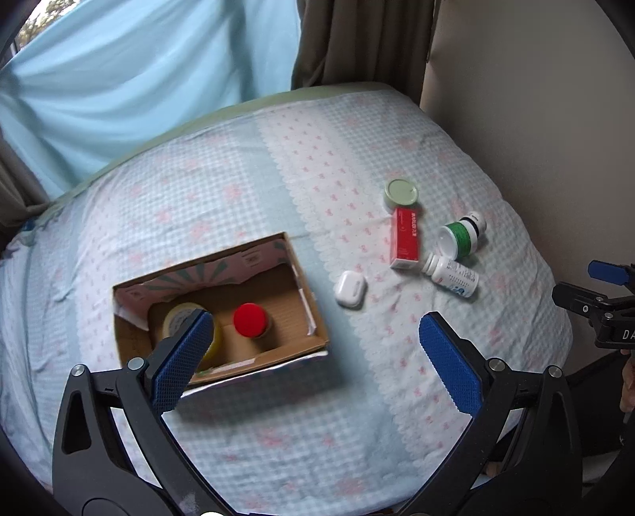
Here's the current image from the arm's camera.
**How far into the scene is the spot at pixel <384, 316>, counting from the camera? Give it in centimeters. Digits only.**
37.6

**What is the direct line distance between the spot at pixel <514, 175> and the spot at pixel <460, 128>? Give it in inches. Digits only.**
10.3

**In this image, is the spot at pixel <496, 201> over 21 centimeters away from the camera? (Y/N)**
Y

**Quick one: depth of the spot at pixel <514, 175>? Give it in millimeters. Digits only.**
544

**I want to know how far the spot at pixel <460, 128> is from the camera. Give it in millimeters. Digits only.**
682

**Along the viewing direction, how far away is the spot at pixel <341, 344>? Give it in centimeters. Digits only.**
35.8

